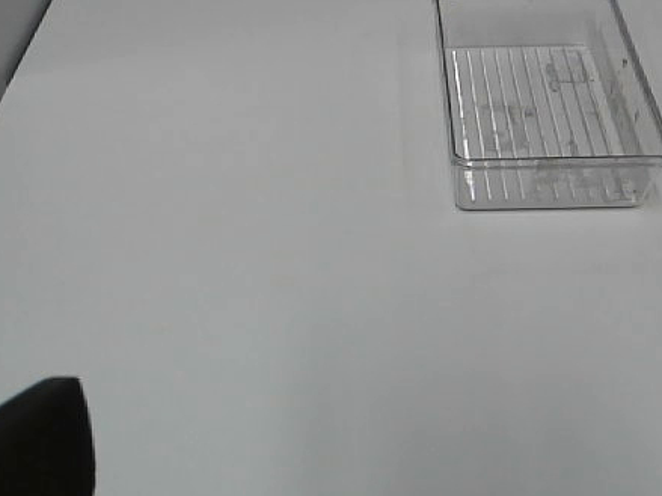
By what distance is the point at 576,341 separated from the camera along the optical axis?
0.409 m

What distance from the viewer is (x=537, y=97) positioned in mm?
541

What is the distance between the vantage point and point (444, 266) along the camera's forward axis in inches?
17.65

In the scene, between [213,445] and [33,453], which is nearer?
[33,453]

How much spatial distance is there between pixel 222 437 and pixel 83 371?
0.089 meters

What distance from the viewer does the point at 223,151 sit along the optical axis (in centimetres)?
52.2

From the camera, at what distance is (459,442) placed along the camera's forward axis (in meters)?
0.377

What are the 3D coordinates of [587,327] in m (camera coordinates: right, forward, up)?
(0.145, 0.415, -0.045)

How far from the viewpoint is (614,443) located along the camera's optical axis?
37.1 centimetres

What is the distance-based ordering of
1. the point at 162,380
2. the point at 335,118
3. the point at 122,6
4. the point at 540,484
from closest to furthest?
the point at 540,484
the point at 162,380
the point at 335,118
the point at 122,6

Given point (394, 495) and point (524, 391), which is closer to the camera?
point (394, 495)

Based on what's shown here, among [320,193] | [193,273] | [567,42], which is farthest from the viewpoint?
[567,42]

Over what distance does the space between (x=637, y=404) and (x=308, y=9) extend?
412 millimetres

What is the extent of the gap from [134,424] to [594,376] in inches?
9.58

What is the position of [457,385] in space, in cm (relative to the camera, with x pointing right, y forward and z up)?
(6.8, 39.7, -7.4)

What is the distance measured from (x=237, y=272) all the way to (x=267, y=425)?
4.05 inches

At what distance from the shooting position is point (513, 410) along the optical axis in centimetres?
38.6

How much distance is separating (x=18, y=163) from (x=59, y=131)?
0.036 meters

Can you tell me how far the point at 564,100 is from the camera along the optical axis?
0.538 m

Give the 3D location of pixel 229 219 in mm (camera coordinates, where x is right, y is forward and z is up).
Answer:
(-64, 481, 18)

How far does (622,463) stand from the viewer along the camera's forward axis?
0.365 m

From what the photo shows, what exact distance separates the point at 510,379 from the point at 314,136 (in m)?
0.226

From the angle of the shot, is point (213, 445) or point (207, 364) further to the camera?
point (207, 364)
